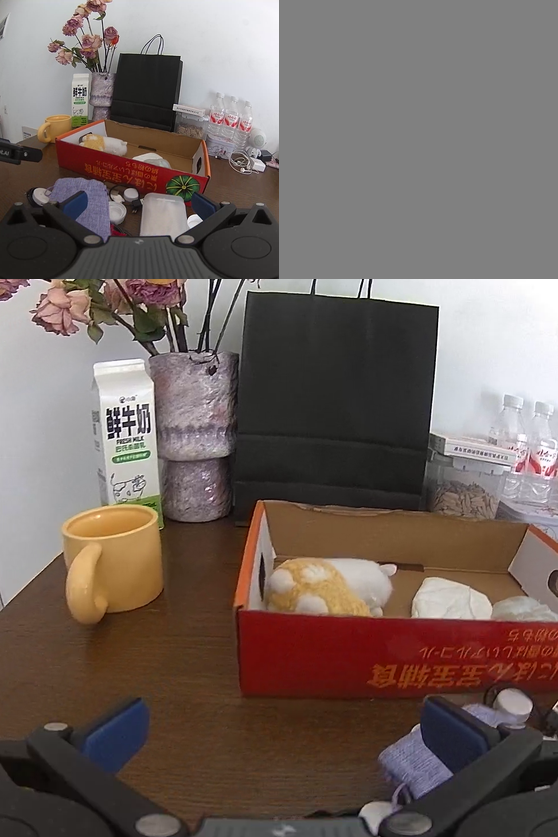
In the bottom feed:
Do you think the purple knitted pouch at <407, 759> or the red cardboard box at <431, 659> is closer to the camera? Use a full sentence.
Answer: Of the purple knitted pouch at <407, 759> and the red cardboard box at <431, 659>, nearest the camera position is the purple knitted pouch.
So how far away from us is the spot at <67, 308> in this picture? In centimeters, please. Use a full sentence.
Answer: In camera coordinates, the spot at <67, 308> has a depth of 38.2cm.
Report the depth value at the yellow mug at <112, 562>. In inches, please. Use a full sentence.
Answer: From the lens, the yellow mug at <112, 562> is about 13.8in away.
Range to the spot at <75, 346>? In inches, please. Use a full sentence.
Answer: In camera coordinates, the spot at <75, 346> has a depth of 23.6in.
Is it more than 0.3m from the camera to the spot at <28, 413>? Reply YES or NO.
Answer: YES
